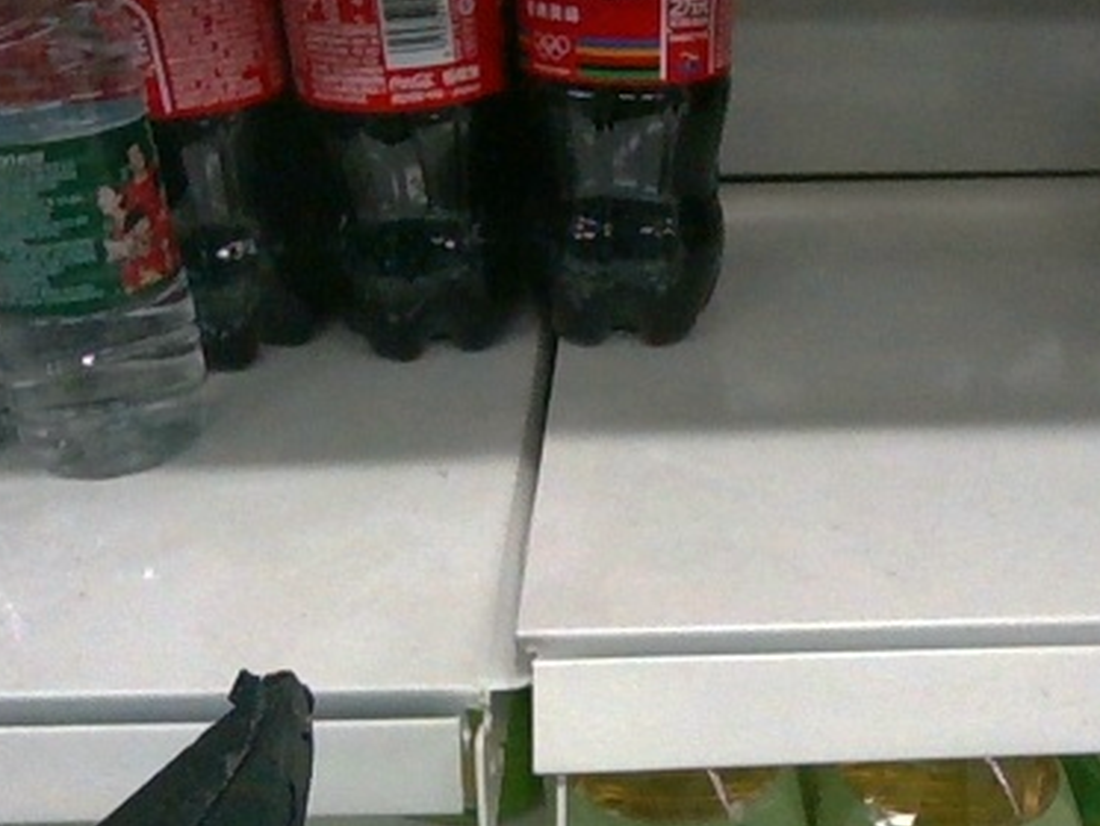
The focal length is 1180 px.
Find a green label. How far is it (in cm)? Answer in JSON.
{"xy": [66, 216], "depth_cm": 34.8}
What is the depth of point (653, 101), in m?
0.418
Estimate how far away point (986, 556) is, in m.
0.342
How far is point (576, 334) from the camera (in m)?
0.449
